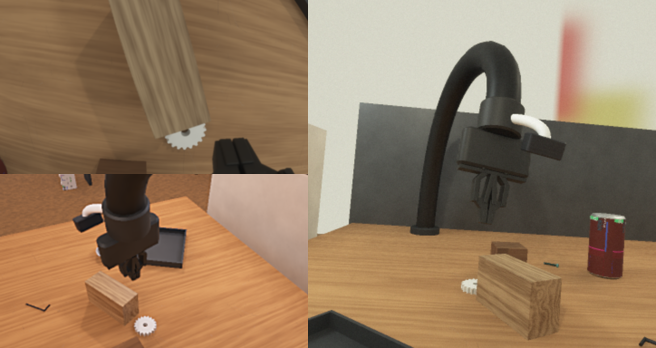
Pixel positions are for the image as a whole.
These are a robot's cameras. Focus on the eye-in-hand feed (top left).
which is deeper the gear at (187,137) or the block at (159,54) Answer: gear
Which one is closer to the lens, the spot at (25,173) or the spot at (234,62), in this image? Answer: spot at (234,62)
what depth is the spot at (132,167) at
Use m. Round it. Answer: 0.23
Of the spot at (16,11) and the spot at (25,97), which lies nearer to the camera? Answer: spot at (16,11)
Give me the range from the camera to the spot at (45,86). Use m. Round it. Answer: 0.21
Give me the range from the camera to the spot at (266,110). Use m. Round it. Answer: 0.23
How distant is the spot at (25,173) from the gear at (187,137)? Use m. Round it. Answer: 0.23
